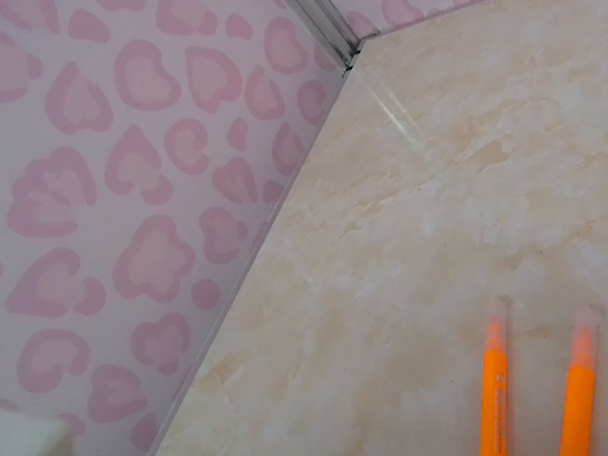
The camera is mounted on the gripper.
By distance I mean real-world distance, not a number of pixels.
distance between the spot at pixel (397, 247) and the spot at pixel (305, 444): 6.4 inches
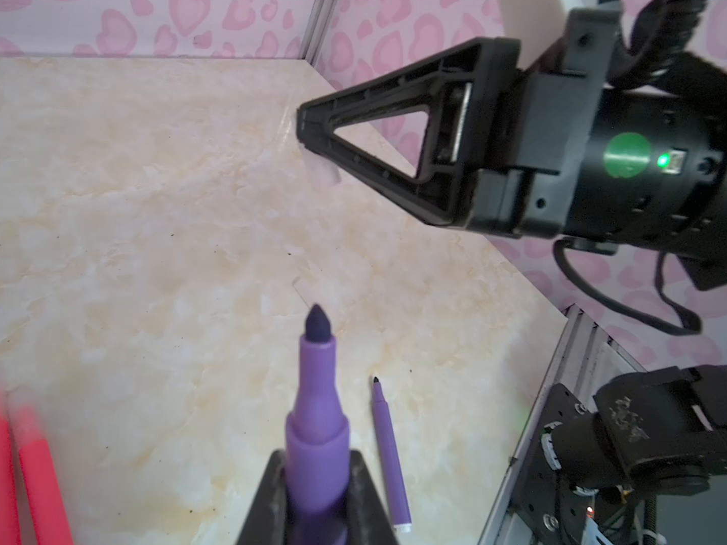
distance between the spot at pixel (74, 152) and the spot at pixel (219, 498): 14.2 inches
